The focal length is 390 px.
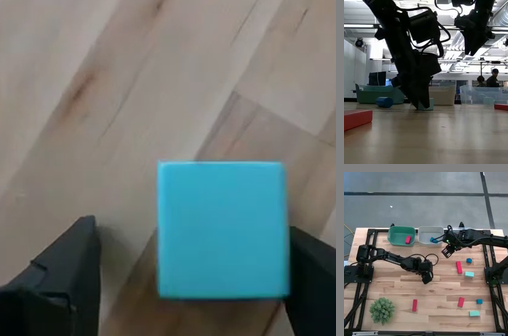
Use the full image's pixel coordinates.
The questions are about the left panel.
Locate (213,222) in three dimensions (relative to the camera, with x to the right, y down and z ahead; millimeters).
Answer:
(10, 12, 84)

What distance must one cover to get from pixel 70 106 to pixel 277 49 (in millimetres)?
64

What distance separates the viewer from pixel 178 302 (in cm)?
11.0

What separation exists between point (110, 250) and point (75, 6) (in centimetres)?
7.3

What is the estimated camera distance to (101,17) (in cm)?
11.9

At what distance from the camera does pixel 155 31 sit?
118mm

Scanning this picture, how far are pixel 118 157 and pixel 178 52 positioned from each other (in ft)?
0.12

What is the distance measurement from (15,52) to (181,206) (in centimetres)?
7.3

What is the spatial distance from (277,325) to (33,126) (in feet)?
0.30

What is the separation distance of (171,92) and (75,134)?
3.1 cm

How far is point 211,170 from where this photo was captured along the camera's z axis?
0.09 meters

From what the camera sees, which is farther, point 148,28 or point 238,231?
point 148,28

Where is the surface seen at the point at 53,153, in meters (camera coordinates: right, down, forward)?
(-0.033, -0.004, 0.115)

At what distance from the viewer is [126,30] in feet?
0.39

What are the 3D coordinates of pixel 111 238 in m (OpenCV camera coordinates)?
(-0.016, 0.020, 0.112)

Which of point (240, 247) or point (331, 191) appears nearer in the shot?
point (240, 247)

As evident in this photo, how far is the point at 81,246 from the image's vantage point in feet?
0.28

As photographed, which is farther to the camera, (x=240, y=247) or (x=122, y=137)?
(x=122, y=137)

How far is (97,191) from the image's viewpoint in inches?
4.47

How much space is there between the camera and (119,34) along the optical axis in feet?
0.39

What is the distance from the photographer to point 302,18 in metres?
0.12
